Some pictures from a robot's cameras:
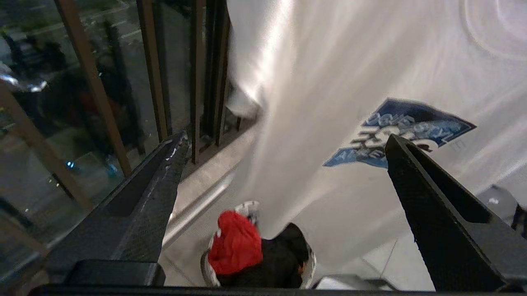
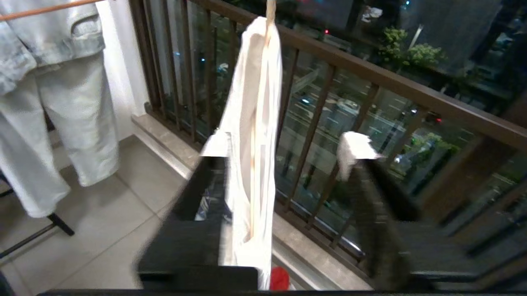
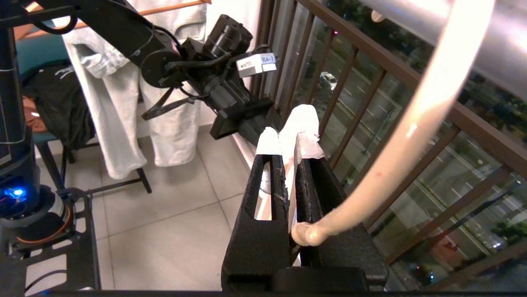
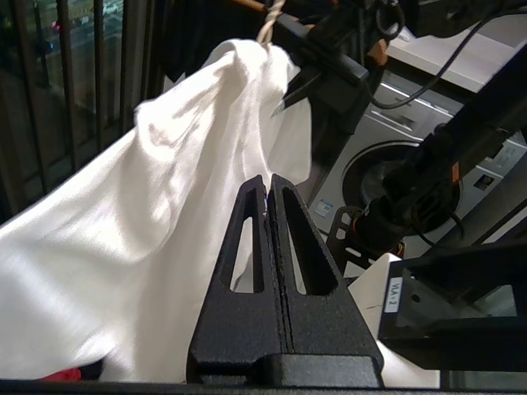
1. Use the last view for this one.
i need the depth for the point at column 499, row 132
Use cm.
48.6 centimetres
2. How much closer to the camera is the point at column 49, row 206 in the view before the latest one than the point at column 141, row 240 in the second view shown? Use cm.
80.0 centimetres
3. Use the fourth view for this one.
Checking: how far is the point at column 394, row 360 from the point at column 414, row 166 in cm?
37.2 centimetres
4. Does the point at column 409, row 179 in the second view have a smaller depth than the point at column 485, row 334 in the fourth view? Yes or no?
No
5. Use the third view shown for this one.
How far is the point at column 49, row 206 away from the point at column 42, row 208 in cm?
1.0 centimetres
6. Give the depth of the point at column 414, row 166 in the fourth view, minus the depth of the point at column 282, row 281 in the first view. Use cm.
-29.6 centimetres
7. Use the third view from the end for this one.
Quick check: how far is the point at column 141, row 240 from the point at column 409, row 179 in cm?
113.2 centimetres
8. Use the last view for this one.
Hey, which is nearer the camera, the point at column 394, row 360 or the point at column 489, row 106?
The point at column 394, row 360
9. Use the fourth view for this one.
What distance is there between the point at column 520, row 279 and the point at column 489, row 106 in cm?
27.7 centimetres
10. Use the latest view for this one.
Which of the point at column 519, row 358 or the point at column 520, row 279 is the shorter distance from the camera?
The point at column 519, row 358
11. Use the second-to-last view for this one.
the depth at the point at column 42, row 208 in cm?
41.0 centimetres
